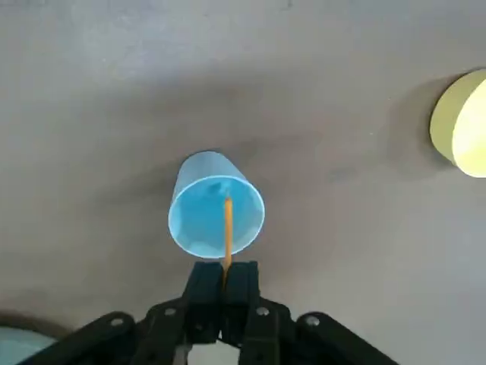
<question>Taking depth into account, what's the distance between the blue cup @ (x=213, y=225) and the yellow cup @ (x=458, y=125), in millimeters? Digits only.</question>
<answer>258</answer>
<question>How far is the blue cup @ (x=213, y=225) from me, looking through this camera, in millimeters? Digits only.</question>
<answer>274</answer>
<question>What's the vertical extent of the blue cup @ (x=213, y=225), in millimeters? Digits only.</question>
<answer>88</answer>
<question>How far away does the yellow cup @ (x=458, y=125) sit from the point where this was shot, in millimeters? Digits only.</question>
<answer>286</answer>
